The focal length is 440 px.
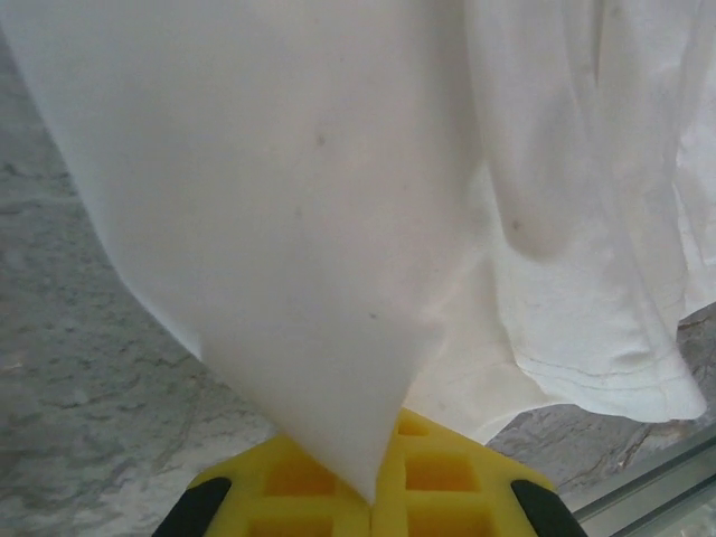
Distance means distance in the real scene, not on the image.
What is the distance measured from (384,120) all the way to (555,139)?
38mm

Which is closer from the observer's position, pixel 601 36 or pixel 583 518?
pixel 601 36

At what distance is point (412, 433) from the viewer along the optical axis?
79 millimetres

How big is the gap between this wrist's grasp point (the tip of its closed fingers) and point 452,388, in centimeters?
3.4

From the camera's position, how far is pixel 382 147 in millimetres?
95

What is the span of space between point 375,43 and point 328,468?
8.1 cm

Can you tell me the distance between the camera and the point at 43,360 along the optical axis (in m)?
0.084

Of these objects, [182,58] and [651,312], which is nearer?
[182,58]

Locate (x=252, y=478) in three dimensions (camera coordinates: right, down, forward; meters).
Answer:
(-0.016, 0.030, 0.064)

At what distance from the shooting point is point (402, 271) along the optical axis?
10.4 cm

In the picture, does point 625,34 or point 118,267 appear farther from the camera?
point 625,34

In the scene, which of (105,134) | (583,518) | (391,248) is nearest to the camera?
(105,134)

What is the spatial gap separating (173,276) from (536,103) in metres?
0.084

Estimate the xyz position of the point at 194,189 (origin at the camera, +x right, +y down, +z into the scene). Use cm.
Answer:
(-3.2, -1.5, 8.4)

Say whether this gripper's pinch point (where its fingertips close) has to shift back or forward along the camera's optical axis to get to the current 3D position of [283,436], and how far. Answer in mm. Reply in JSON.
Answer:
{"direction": "back", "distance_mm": 17}

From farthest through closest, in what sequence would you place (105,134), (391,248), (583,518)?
1. (583,518)
2. (391,248)
3. (105,134)

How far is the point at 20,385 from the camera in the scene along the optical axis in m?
0.083

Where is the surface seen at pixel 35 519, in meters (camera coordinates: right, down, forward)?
(-0.069, 0.053, 0.092)

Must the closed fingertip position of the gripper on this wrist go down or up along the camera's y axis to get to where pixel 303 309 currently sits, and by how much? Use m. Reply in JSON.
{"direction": "up", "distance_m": 0.026}

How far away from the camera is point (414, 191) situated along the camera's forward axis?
10.0 cm

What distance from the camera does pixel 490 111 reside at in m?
0.093

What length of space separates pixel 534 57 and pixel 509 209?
3.3 cm

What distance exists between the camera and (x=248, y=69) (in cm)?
8.2

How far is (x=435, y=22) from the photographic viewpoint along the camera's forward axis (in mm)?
91

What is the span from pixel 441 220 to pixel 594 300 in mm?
41

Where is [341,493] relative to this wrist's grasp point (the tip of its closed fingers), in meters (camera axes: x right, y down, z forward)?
(-0.004, -0.004, -0.033)

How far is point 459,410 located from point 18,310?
0.104 m
